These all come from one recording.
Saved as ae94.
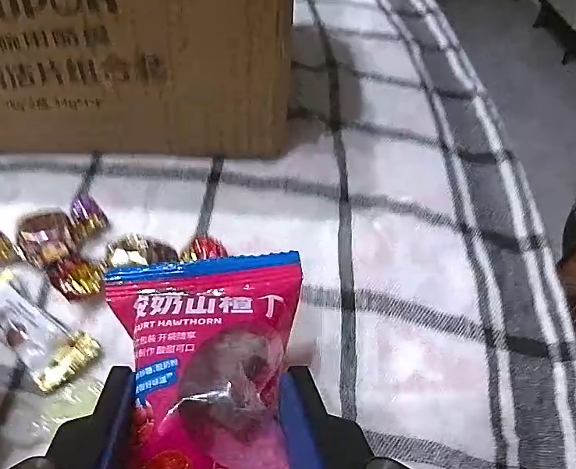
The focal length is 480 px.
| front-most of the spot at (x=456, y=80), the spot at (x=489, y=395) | spot at (x=489, y=395) |
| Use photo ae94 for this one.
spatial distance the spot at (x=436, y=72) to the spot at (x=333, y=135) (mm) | 103 |
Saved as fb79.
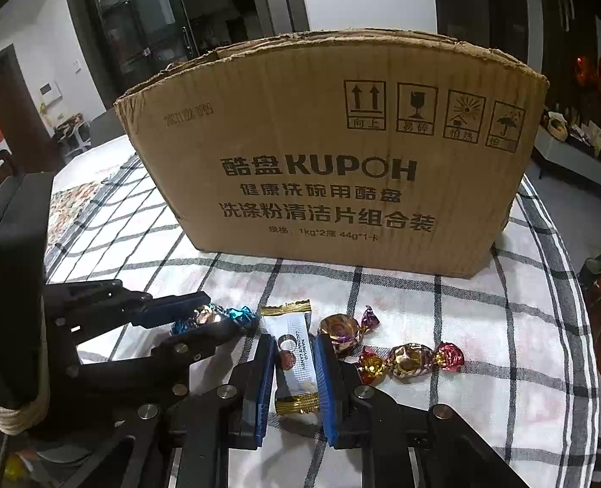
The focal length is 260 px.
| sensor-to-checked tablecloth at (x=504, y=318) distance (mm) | 141 |
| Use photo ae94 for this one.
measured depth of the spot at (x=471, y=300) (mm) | 186 |
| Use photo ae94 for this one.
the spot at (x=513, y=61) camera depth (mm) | 1806 |
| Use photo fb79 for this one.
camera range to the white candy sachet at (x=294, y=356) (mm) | 113 |
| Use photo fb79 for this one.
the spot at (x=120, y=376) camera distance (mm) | 87 |
